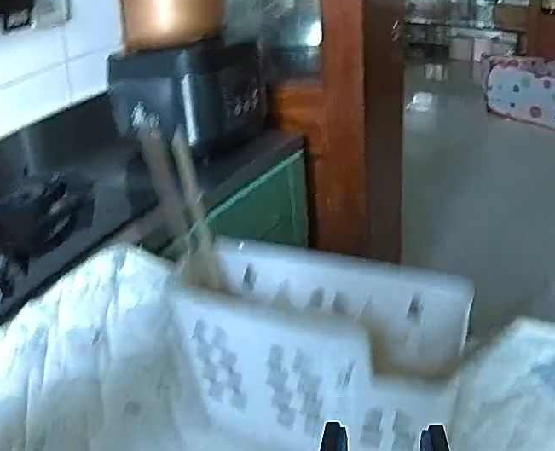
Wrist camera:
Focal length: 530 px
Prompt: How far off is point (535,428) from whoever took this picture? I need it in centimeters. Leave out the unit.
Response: 35.5

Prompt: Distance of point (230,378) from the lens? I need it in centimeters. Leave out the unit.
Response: 35.7

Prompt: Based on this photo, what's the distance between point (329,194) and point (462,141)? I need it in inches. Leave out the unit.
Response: 92.6

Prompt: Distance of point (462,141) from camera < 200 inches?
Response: Yes

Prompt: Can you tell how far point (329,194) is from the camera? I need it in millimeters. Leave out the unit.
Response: 1232

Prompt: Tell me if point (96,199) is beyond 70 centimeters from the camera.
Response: Yes

